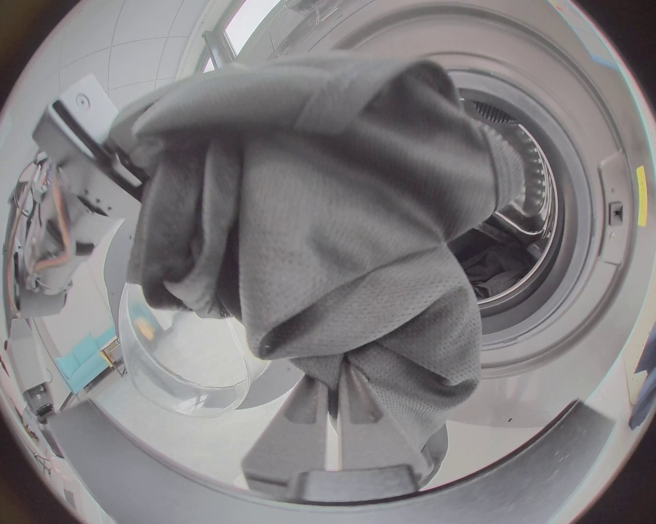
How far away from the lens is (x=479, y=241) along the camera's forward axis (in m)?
0.35

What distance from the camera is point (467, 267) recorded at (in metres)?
0.34

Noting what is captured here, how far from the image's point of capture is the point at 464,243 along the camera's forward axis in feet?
1.24

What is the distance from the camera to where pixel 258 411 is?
49.0 centimetres

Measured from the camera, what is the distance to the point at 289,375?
298mm

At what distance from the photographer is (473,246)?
1.197 ft

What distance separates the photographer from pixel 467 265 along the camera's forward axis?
345mm

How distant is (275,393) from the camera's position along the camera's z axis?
299 mm

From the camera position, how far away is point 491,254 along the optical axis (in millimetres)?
279
